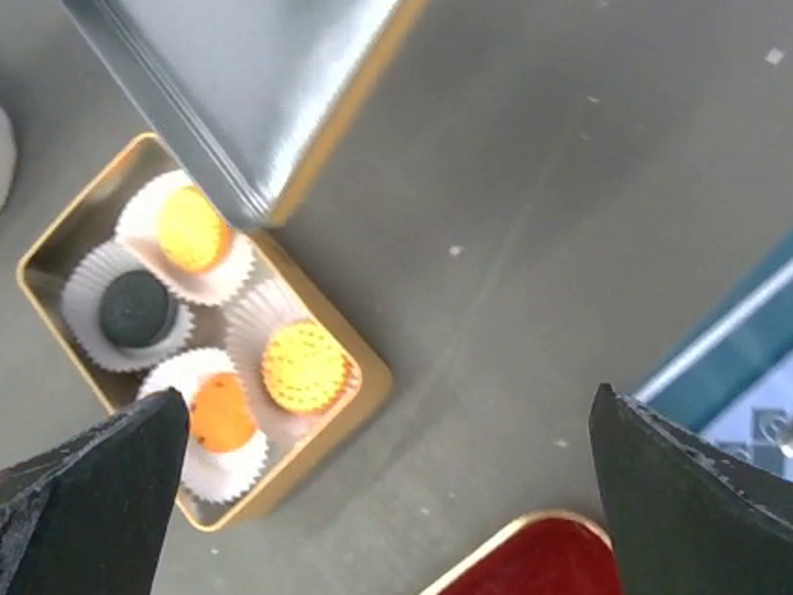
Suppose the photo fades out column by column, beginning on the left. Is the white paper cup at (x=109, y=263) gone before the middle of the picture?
yes
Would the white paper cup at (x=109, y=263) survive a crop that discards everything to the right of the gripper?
yes
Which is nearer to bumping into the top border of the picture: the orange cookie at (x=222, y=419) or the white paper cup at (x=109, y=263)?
the white paper cup
